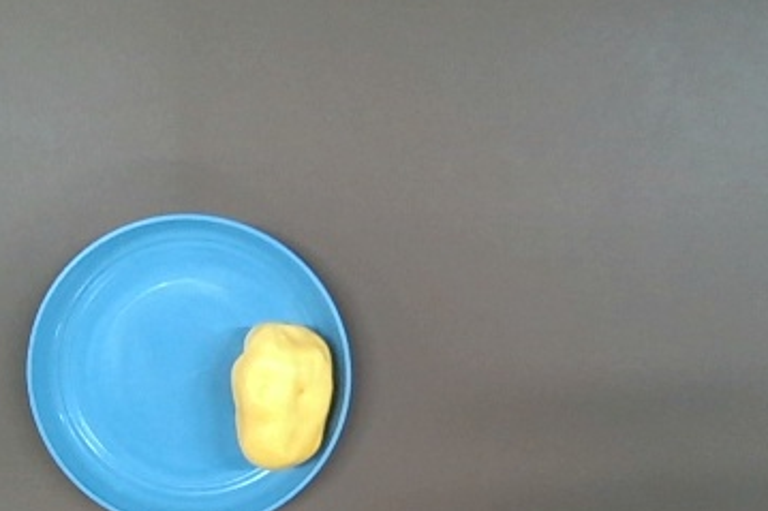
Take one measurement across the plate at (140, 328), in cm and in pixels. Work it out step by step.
Actual span ≈ 20.1 cm
Opposite edges: (28, 373), (349, 373)
Span in pixels = 349 − 28 = 321 px
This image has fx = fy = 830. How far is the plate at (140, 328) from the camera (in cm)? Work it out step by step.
Distance = focal length × actual span ÷ span in pixels = 830 × 20.1 ÷ 321 = 52.0 cm
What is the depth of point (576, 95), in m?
0.51
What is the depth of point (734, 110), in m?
0.52
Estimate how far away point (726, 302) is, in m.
0.54
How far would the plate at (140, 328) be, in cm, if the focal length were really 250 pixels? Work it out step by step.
Distance = focal length × actual span ÷ span in pixels = 250 × 20.1 ÷ 321 = 15.7 cm
